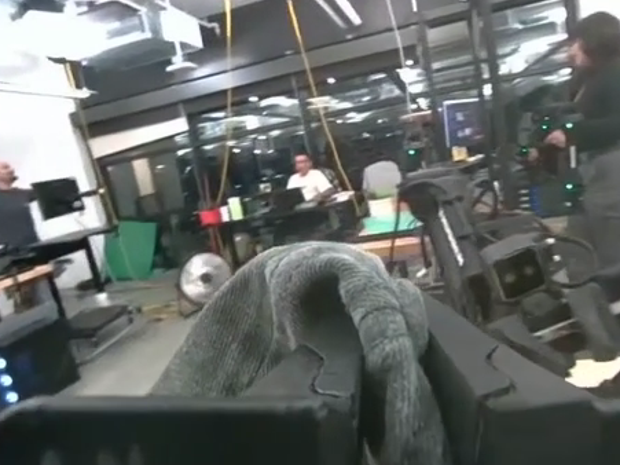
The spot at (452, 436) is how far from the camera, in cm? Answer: That's 7.2 centimetres.
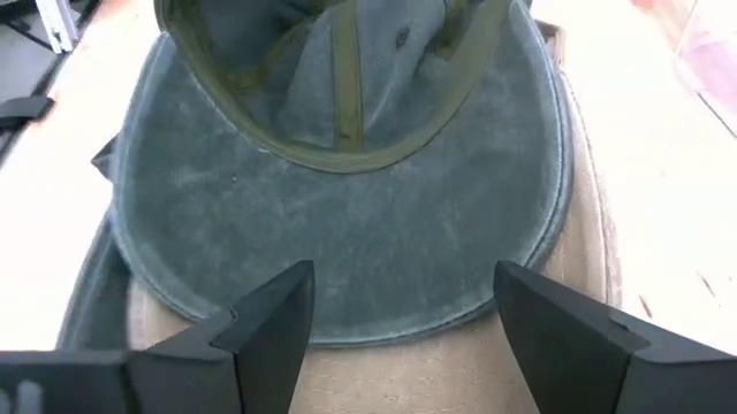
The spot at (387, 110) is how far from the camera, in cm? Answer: That's 18.7 centimetres.
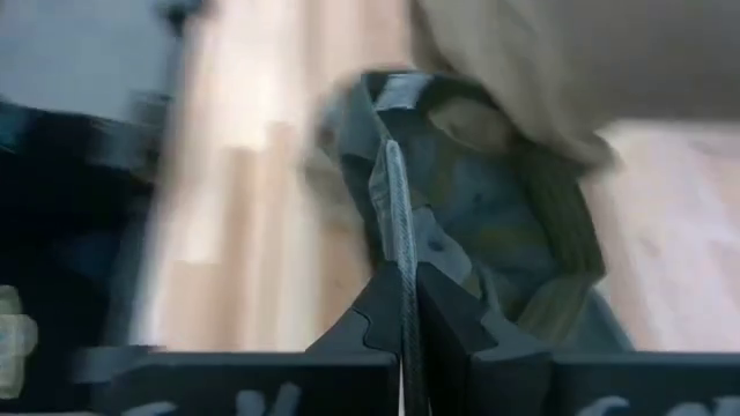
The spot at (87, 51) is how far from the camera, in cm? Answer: That's 41.3 centimetres.
